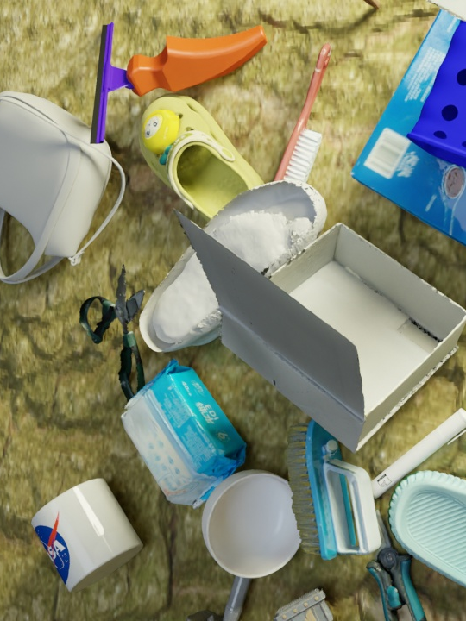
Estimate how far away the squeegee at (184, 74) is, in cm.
84.5
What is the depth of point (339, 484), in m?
0.76
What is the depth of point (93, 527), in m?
0.86
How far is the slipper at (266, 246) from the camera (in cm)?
81.8
